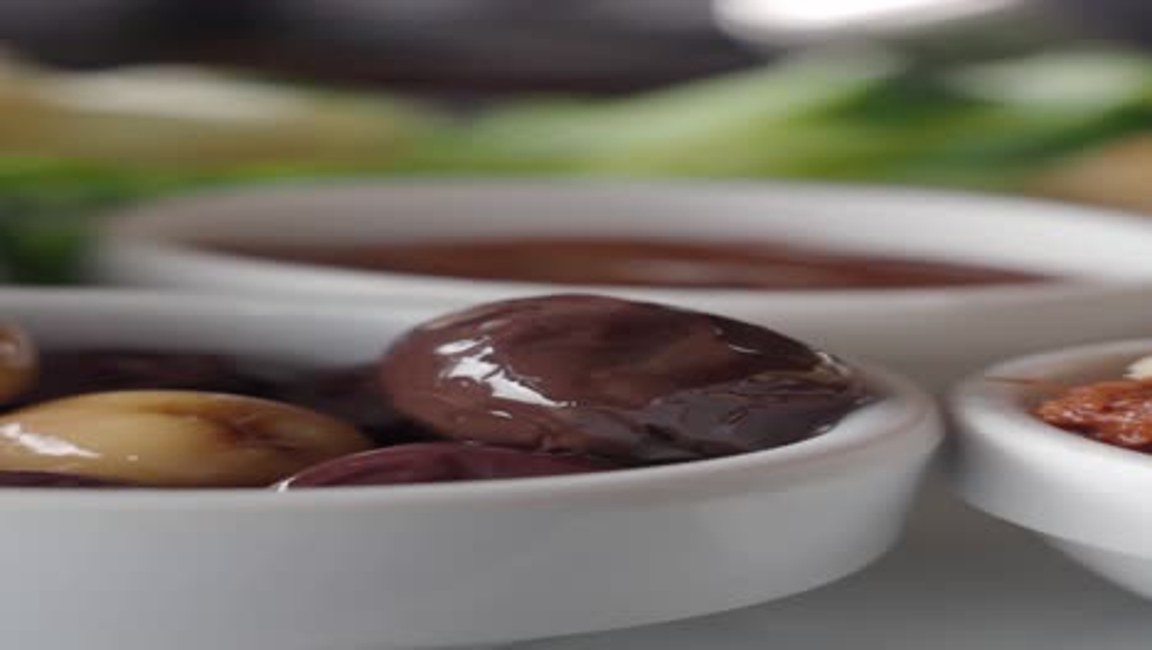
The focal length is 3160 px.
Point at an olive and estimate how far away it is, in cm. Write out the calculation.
Pixel: (616, 380)
Edge pixels: (380, 370), (867, 395)
Span in the image = √((867 - 380)² + (395 - 370)²) = 488 px
True span ≈ 2.5 cm
Distance from the camera = focal length · true span / span in the image = 3160 · 2.5 / 488 = 16.2 cm
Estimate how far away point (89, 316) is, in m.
0.188
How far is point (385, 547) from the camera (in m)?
0.144
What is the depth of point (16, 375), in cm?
17.1
